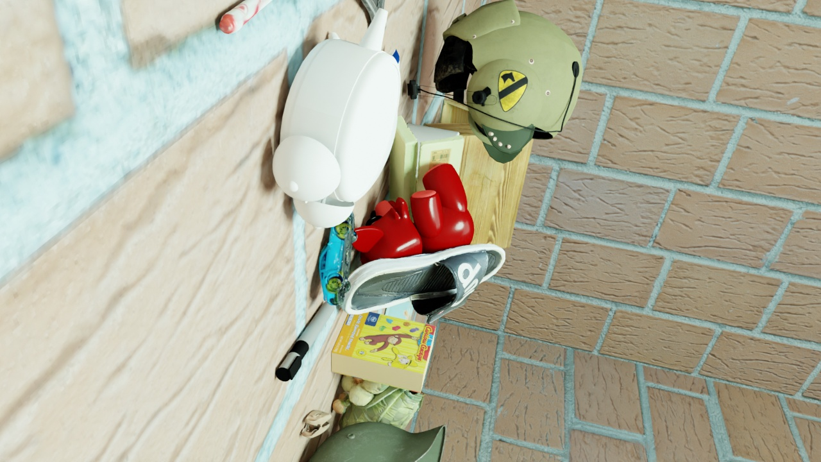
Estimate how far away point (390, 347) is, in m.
0.803
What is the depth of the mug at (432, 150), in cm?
103.1
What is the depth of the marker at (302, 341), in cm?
62.1
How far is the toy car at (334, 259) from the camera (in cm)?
63.9
